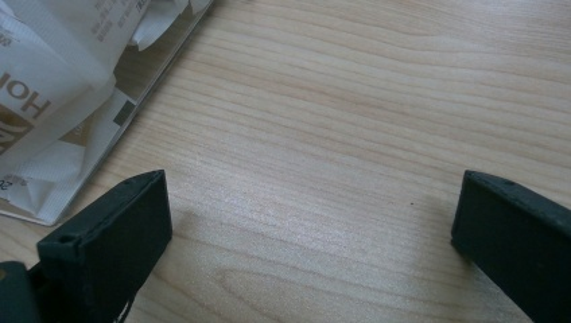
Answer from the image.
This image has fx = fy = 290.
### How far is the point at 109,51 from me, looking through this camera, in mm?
Around 89 millimeters.

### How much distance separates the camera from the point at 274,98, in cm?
Looks like 11.9 centimeters.

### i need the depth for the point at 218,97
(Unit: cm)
It's roughly 12.0 centimeters from the lens.

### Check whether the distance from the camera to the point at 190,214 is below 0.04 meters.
no

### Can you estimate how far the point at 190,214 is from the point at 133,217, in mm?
About 36 millimeters apart.

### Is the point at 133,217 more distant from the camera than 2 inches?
yes

